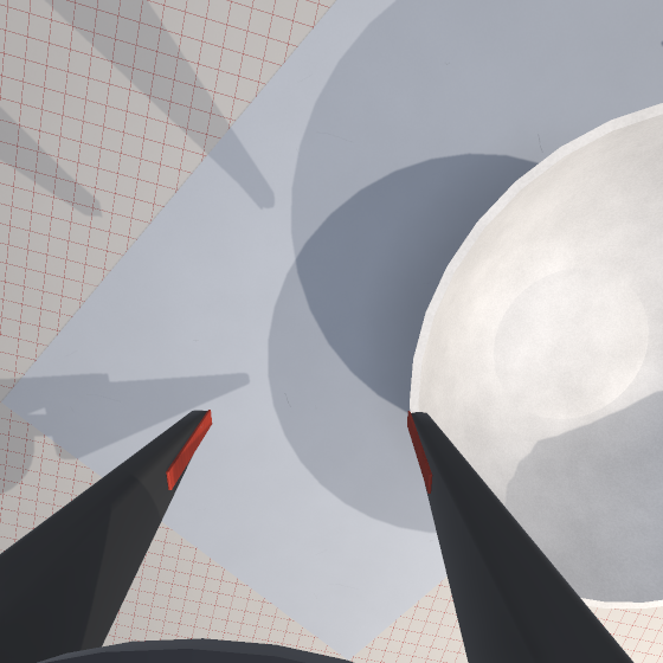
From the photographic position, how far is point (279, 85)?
0.166 metres

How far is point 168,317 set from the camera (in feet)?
0.610

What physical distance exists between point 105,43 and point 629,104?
223 mm

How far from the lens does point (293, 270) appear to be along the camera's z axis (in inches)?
7.18

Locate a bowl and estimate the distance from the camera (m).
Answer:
[565,358], 0.190 m

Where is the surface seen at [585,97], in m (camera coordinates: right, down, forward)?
(0.109, -0.101, 0.169)

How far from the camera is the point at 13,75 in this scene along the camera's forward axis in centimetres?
16.3

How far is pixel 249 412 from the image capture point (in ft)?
0.646

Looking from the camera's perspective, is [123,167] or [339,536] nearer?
[123,167]

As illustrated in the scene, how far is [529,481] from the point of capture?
18.5cm

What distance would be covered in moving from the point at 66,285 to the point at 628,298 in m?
0.262

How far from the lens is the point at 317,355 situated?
191 mm

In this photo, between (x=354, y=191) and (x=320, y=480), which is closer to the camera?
(x=354, y=191)

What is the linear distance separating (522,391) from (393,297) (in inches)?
3.12

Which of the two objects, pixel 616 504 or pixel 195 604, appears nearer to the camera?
pixel 616 504

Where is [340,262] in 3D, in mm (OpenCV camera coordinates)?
(4, -32, 182)

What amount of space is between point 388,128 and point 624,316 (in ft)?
0.462

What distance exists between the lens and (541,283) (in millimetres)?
182
